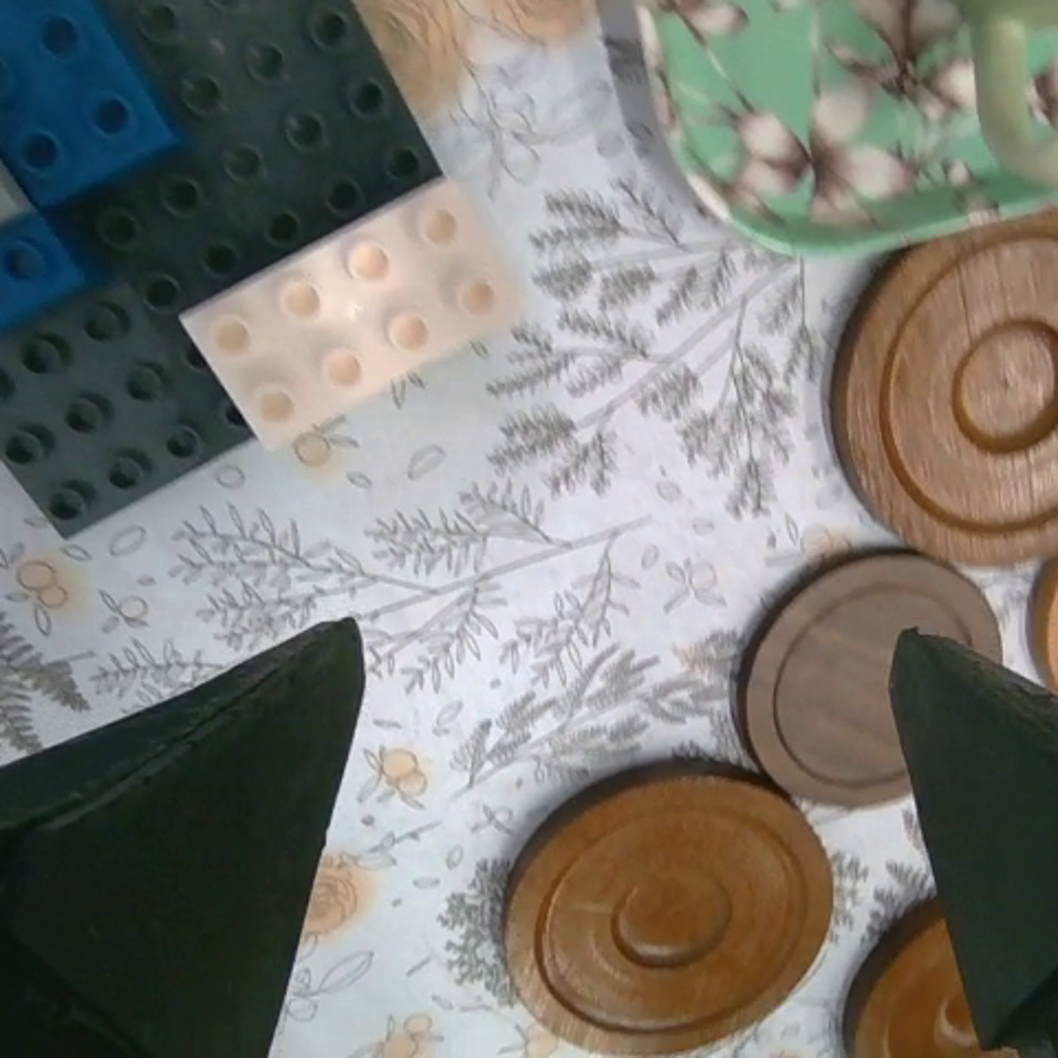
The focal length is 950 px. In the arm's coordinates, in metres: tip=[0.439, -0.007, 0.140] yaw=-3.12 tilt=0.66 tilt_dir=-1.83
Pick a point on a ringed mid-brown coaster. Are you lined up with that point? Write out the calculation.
Ringed mid-brown coaster: at (1010, 353)
Spot straight below the gripper: (541, 499)
Gap right in the picture ≈ 0.142 m
Gap up in the picture ≈ 0.040 m
Picture right, in the arm's axes = (cos(yaw), sin(yaw)) = (cos(-3.12), sin(-3.12)) = (-1.000, -0.022)
Picture up, in the arm's axes = (-sin(yaw), cos(yaw)) = (0.022, -1.000)
Move = gap right × picture right + gap up × picture up = 0.142 × (-1.000, -0.022) + 0.040 × (0.022, -1.000) = (-0.141, -0.043) m
New position = tip + move = (0.439, -0.007) + (-0.141, -0.043) = (0.298, -0.050) m
Length of the move = √((-0.141)² + (-0.043)²) = 0.147 m
Lined up (within 0.02 m)? 0.147 ≥ 0.02, so no
